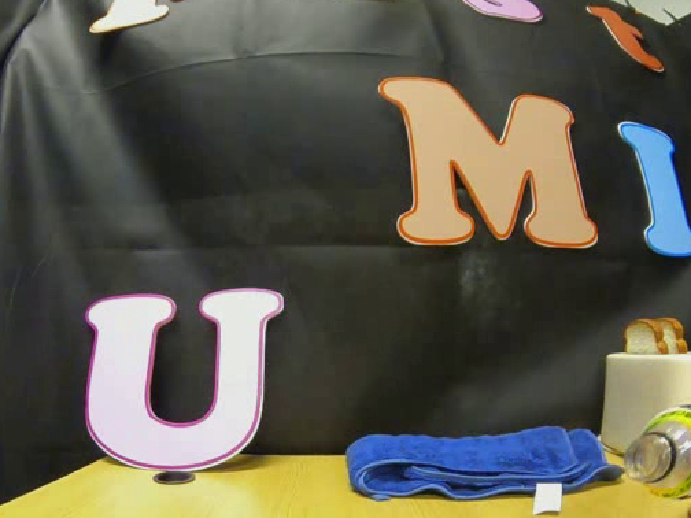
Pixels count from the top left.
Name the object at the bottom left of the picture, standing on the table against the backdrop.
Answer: a letter U cutout
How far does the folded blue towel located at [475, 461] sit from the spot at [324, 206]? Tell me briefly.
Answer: 0.469 metres or so.
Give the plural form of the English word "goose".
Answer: geese
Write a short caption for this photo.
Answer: Colorful letters decorate a black backdrop behind a wooden table with a few household items.
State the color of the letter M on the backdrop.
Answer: tan with a reddish-orange outline
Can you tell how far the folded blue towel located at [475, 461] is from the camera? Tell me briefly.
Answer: Maybe 0.469 metres.
